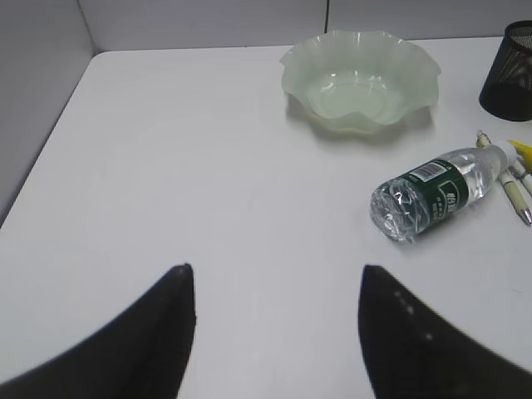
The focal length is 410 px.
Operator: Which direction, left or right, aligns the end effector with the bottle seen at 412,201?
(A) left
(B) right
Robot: (B) right
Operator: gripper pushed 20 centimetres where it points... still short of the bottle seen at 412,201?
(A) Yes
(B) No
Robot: (A) Yes
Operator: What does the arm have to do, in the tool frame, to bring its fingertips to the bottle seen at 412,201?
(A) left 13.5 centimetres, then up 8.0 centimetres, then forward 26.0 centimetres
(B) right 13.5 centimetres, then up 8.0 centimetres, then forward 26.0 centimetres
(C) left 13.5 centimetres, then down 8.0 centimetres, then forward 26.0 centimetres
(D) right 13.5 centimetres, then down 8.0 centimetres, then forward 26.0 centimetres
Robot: (D) right 13.5 centimetres, then down 8.0 centimetres, then forward 26.0 centimetres
